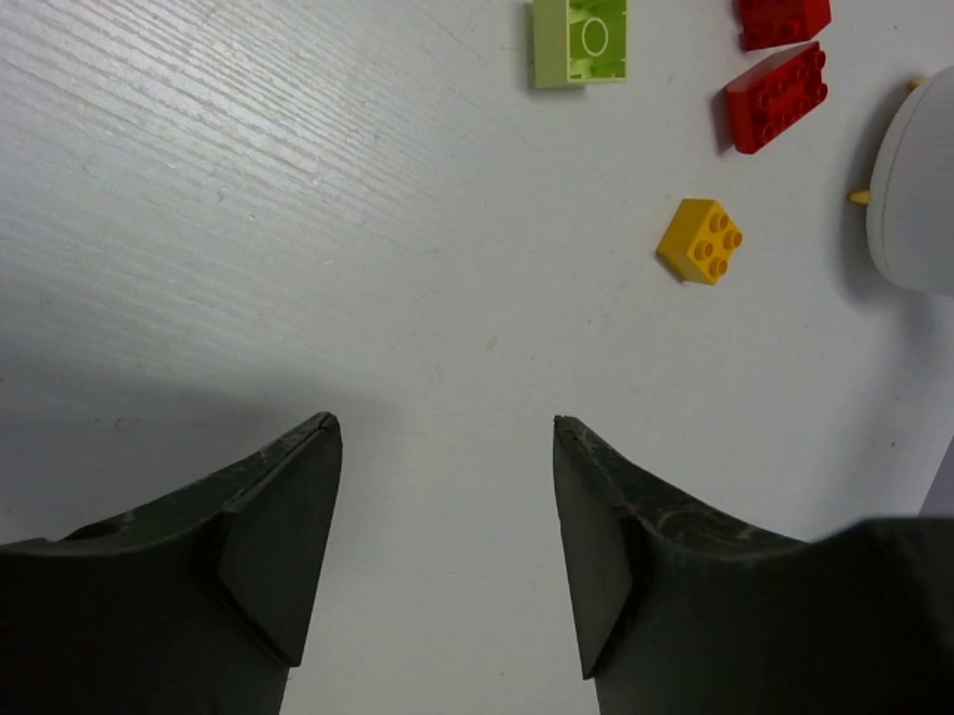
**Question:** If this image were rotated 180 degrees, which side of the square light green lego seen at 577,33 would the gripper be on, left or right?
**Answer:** Right

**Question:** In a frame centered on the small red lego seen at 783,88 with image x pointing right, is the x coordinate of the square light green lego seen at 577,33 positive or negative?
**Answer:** Negative

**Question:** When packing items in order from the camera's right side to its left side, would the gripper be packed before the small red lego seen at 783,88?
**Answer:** No

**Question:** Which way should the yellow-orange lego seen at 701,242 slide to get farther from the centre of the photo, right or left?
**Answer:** Right

